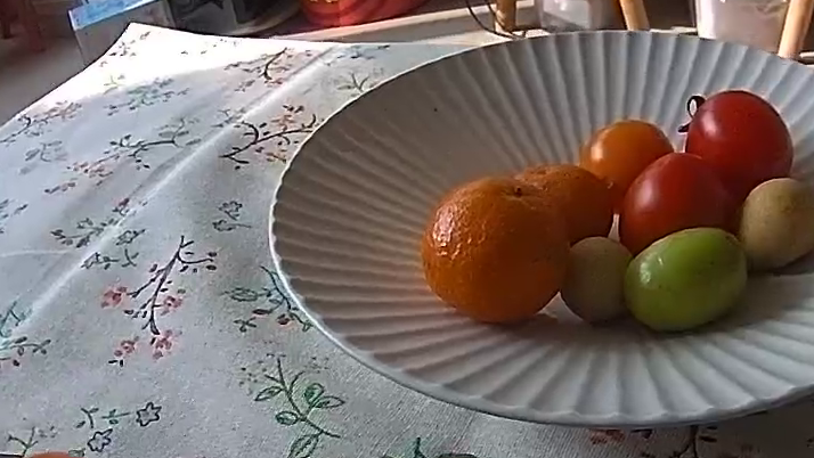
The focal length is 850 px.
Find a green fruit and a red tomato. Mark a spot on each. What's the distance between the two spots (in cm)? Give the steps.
Green fruit: at (689, 278), depth ≈ 22.1 cm
Red tomato: at (676, 196), depth ≈ 24.2 cm
Difference across the image ≈ 2.5 cm
Depth difference = 24.2 − 22.1 = 2.1 cm
Total distance = √(difference across the image² + depth difference²) = √(2.5² + 2.1²) = 3.3 cm
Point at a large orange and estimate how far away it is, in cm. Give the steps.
Pixel: (493, 247)
Opposite edges: (421, 250), (568, 250)
Size in pixels = 568 − 421 = 147 px
Real size ≈ 4.0 cm
Depth = focal length × real size ÷ size in pixels = 850 × 4.0 ÷ 147 = 23.1 cm
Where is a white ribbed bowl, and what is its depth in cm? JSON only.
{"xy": [498, 108], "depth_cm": 31.8}
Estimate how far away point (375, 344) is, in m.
0.21
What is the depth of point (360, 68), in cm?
43.0
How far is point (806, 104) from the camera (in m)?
0.28
